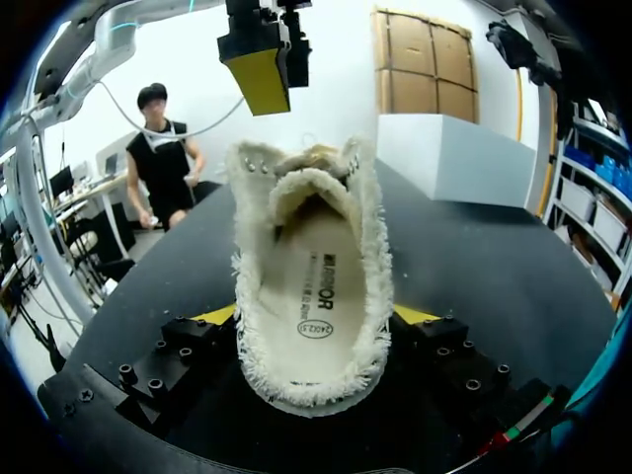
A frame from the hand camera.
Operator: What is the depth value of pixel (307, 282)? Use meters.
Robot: Its depth is about 0.11 meters.
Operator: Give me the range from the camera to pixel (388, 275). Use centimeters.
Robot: It's 8 centimeters away.
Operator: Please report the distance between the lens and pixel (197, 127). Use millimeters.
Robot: Estimated at 1295 millimeters.
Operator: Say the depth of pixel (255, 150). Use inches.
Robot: I'd estimate 5 inches.
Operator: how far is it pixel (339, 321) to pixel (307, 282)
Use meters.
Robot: I get 0.03 meters.
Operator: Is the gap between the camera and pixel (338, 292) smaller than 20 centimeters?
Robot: Yes
